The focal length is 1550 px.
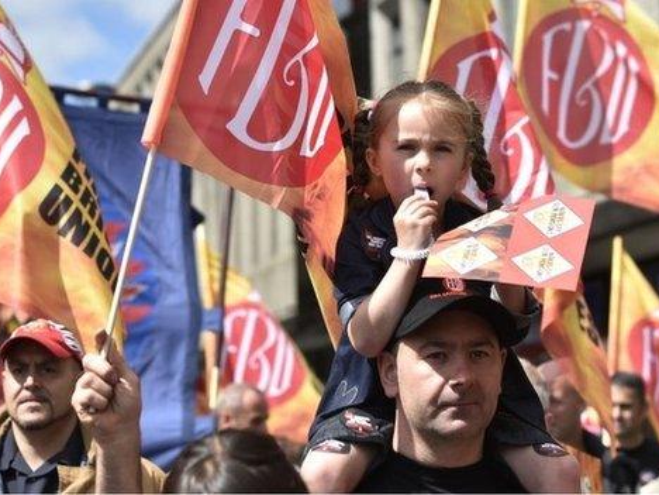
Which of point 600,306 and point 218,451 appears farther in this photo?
point 600,306

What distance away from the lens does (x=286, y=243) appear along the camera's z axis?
123 feet

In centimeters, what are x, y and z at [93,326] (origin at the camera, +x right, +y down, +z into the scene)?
(-83, 28, 549)

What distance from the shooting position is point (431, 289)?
11.5 ft

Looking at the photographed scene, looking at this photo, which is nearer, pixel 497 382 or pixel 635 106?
pixel 497 382

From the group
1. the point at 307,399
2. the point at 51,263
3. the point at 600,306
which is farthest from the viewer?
the point at 600,306

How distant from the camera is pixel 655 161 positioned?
25.8ft

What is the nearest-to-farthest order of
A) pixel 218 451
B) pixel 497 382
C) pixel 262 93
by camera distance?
pixel 218 451
pixel 497 382
pixel 262 93

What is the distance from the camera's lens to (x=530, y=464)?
3.62 metres

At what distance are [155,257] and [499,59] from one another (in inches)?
101

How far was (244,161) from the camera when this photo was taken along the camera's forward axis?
14.9ft

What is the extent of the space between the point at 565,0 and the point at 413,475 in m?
4.78

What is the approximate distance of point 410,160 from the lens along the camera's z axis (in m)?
3.75

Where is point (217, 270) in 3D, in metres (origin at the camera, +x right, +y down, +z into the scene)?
(-0.97, 0.20, 13.44)

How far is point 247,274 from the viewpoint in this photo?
1646 inches

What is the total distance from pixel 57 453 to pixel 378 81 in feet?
80.1

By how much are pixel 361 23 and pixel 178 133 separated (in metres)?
27.0

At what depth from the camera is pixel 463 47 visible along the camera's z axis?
22.8 feet

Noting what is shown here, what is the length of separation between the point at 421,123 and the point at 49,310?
211 centimetres

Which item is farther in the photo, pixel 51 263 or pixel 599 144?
pixel 599 144

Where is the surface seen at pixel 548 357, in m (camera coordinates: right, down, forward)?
(1.07, 0.54, 7.56)

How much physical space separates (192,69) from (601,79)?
3861 mm

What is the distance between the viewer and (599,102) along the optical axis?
787cm
